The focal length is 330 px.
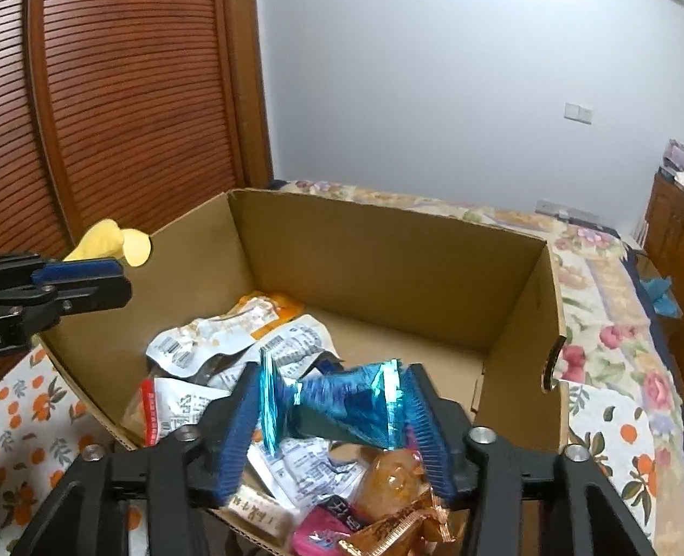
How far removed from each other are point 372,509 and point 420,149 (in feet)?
6.463

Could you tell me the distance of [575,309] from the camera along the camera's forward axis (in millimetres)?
721

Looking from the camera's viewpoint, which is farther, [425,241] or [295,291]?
[295,291]

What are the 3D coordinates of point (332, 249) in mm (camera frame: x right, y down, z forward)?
(-9, -27, 307)

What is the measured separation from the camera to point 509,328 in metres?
0.242

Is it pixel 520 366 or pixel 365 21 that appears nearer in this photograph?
pixel 520 366

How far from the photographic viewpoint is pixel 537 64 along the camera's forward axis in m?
1.280

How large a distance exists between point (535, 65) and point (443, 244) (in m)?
1.789

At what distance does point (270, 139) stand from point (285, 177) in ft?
1.005

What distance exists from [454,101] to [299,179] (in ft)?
3.922

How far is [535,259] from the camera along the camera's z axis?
22.3cm

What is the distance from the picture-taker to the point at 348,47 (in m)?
1.640

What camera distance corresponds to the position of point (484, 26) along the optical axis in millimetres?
1282

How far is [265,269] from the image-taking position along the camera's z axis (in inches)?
14.16

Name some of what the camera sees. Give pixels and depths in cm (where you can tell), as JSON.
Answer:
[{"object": "crumpled teal foil packet", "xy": [337, 401]}, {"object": "slatted wooden door", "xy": [124, 87], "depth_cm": 66.9}, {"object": "open cardboard box", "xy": [385, 211], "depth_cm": 26.5}, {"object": "gold wrapper", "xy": [391, 531], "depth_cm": 13.7}]

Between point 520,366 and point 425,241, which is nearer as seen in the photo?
point 520,366

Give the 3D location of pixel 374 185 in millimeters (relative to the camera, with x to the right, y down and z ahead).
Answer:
(211, -600, 2113)

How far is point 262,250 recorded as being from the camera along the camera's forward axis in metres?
0.347
